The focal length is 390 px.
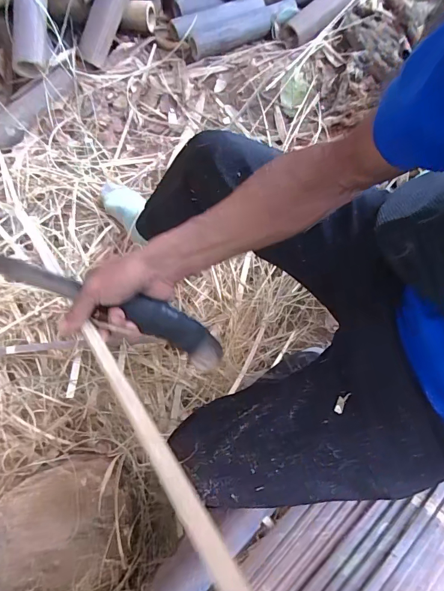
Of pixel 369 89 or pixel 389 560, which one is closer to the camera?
pixel 389 560

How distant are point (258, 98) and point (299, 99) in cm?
12.3

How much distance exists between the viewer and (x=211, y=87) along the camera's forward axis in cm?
117.0

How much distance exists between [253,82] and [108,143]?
1.558 feet

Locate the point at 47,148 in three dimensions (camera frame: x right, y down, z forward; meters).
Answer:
(-0.478, -0.406, 1.091)

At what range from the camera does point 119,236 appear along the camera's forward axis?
102.9cm

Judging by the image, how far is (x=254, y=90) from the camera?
3.814ft

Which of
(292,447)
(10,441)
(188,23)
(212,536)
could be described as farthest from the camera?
(188,23)

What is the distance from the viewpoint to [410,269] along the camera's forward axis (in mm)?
461

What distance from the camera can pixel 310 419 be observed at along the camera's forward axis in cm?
48.6

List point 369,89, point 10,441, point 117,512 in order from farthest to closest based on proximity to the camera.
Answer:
point 369,89 > point 10,441 > point 117,512

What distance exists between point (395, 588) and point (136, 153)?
43.53 inches

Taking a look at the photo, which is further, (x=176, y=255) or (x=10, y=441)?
(x=10, y=441)

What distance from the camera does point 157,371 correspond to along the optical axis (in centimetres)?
88.6

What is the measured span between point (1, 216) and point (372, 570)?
111.8 cm

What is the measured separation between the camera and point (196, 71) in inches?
46.08

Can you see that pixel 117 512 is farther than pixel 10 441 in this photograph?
No

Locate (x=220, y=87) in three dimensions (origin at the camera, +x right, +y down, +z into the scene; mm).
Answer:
(-1, -630, 1166)

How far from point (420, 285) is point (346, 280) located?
0.344 ft

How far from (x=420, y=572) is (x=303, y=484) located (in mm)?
209

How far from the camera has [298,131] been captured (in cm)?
108.2

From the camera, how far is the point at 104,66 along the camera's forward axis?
3.835 ft

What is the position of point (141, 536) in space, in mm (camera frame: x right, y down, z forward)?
(-145, 440, 712)
